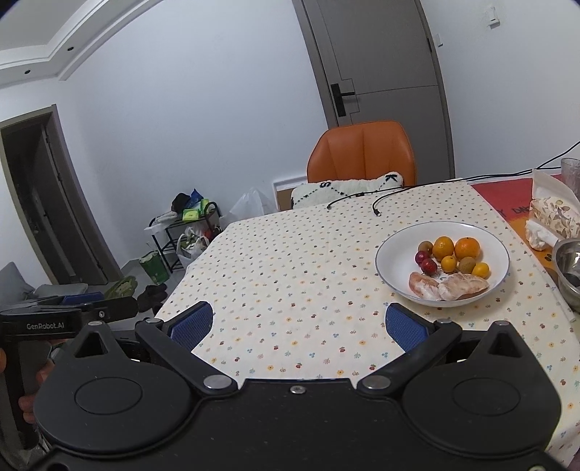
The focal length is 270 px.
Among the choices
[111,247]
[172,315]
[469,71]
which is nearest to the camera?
[172,315]

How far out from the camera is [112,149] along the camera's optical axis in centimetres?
201.5

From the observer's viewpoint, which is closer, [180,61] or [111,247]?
[180,61]

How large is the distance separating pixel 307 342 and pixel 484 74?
145.0cm

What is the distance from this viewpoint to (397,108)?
1626 mm

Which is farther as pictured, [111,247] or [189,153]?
[111,247]

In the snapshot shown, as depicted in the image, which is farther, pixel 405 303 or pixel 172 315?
pixel 172 315

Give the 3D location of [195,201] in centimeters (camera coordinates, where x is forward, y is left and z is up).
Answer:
(206.3, 83.0, 30.4)

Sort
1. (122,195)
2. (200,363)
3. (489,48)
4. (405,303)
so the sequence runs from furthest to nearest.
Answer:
(122,195) > (489,48) > (405,303) > (200,363)

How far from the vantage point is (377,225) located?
566mm

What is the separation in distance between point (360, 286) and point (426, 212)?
278mm

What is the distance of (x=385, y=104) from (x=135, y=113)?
79.65 inches

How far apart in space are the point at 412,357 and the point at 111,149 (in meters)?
2.801

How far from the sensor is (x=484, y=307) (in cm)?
28.8

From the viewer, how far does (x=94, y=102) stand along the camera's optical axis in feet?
5.883

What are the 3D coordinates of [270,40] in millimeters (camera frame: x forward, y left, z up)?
(1508, 192, 1382)

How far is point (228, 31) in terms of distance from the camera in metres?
1.489

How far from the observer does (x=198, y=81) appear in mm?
1696

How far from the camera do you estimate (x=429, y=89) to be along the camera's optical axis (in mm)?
1517

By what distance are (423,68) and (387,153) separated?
3.519ft

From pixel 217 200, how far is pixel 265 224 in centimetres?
154.2

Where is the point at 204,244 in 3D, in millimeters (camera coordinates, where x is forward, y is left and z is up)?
(1875, 671, -39)

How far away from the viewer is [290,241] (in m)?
0.609
